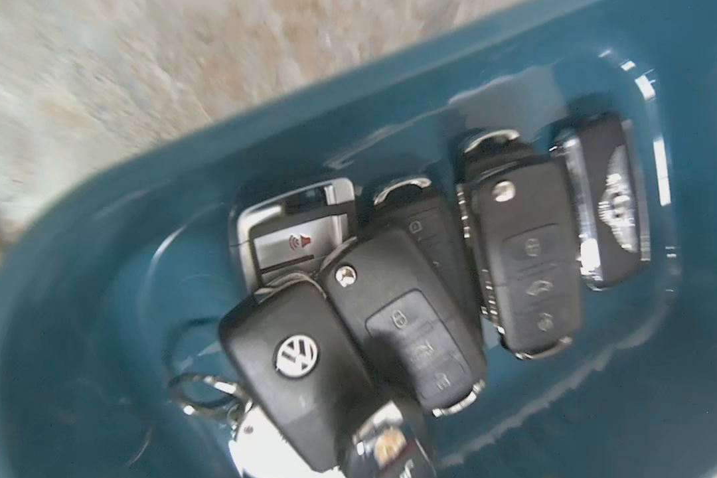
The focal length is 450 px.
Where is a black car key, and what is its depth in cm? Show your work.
Position in the image: (408, 325)
Edge pixels: (351, 243), (464, 406)
Span in pixels = √((464 - 351)² + (406 - 243)²) = 198 px
Actual span ≈ 6.3 cm
Depth = focal length × actual span / span in pixels = 450 × 6.3 / 198 = 14.3 cm
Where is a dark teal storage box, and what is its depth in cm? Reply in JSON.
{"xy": [687, 40], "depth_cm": 16.3}
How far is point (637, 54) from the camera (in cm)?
17.5
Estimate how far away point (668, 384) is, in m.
0.19
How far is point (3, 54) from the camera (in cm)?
11.5
